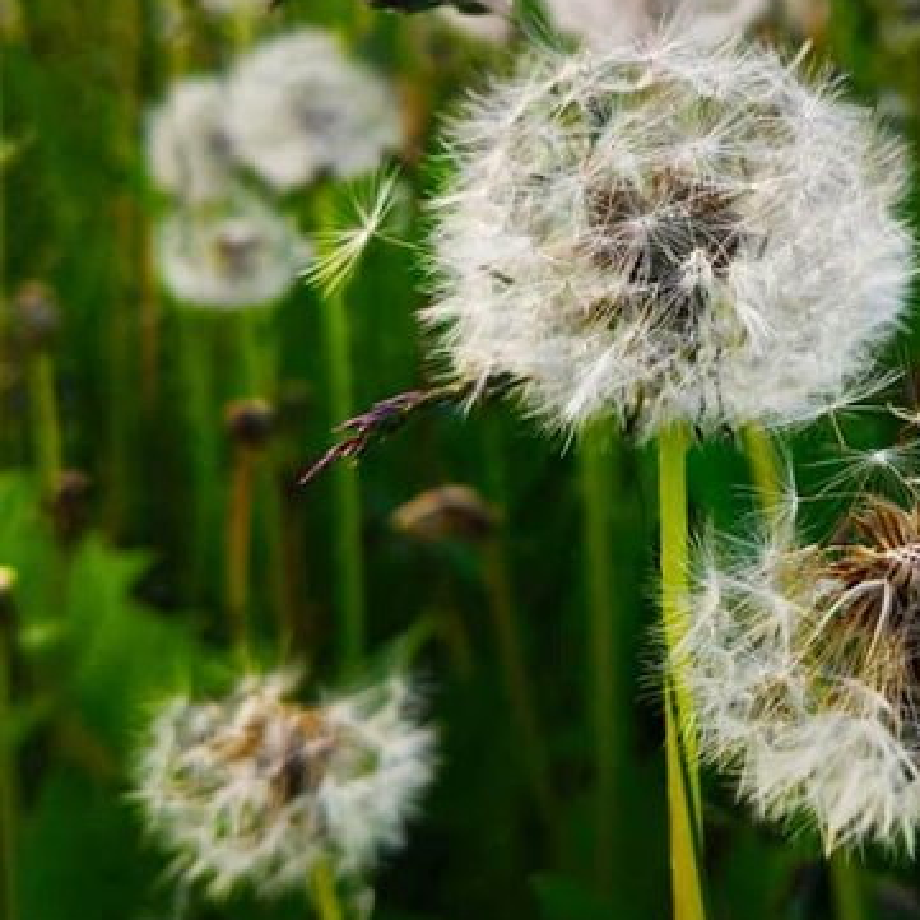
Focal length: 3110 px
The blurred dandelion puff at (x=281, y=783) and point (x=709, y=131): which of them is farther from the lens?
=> blurred dandelion puff at (x=281, y=783)
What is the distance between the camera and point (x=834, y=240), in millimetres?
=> 304
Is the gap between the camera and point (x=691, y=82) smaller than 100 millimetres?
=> no
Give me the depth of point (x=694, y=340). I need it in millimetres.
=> 293
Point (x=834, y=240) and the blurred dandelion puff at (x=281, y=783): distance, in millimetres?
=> 113
